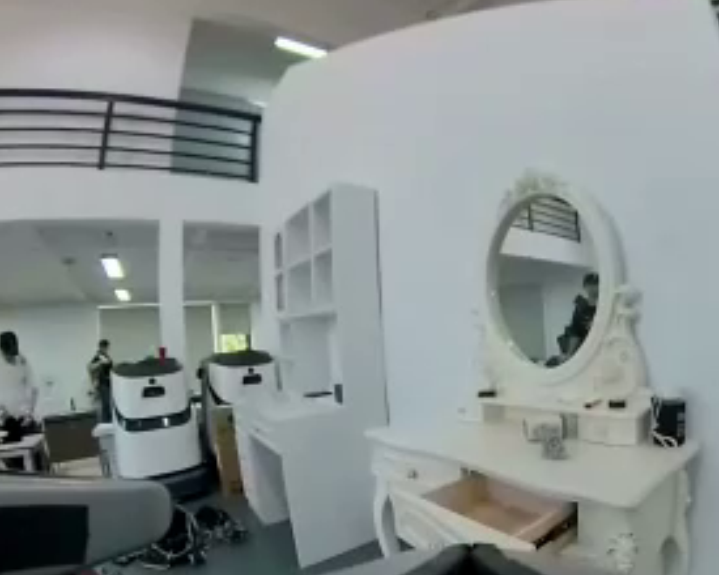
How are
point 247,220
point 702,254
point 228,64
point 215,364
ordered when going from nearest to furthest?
point 702,254, point 215,364, point 247,220, point 228,64

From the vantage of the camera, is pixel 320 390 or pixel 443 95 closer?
pixel 443 95

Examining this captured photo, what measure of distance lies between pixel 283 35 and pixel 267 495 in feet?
15.522

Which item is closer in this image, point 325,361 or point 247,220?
point 325,361

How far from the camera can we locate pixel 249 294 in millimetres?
4812

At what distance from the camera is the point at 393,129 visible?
206.5cm

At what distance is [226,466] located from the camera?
269.7 cm

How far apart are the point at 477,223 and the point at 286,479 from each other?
1388 millimetres

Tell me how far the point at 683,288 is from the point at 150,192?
4.130 m

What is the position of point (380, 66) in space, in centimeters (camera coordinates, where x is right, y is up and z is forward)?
(6.9, 128.1, 224.1)

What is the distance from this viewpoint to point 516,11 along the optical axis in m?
1.370

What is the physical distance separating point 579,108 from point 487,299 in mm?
719

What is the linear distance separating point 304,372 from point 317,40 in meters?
4.001

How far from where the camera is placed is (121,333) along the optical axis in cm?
476.7

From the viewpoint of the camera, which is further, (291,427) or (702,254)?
(291,427)

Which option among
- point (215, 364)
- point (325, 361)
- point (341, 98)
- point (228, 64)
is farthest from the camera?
point (228, 64)

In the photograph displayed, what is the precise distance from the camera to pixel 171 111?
13.313ft

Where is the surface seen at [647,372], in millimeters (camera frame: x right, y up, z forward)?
(765, -213, 859)

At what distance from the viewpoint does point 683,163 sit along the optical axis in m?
0.813

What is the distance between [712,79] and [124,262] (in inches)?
213.38

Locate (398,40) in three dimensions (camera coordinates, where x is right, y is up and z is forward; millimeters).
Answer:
(152, 1377, 2102)

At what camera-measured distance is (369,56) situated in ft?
7.795

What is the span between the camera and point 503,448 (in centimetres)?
93.6
